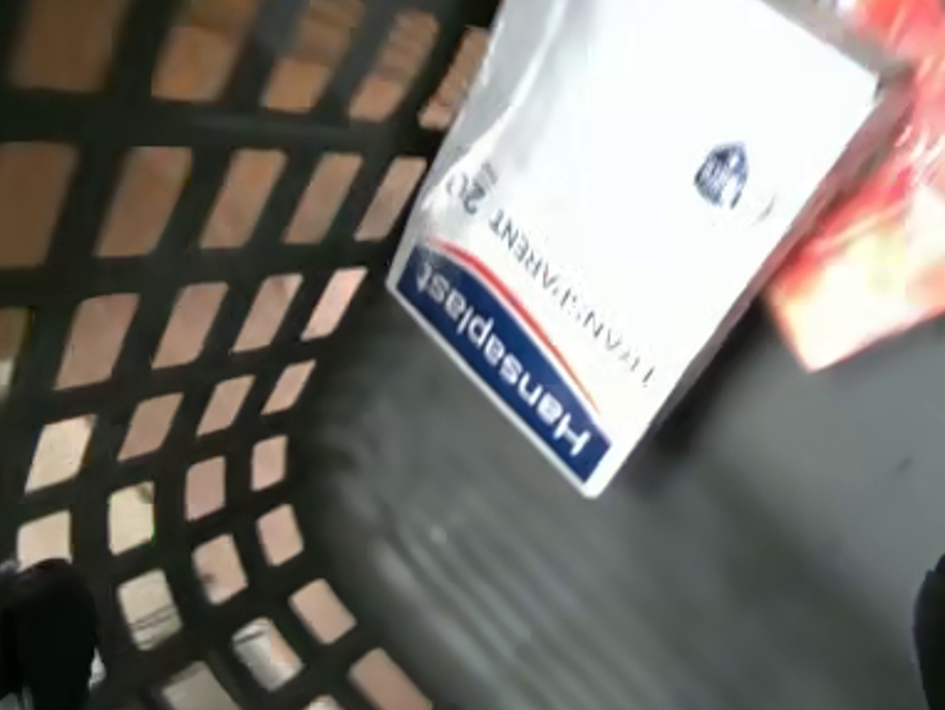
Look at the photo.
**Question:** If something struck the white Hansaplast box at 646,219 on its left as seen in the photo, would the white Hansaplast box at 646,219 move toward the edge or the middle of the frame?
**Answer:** the edge

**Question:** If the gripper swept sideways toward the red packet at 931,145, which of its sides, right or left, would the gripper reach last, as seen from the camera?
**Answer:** right

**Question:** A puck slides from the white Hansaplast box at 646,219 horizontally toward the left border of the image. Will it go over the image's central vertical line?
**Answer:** yes

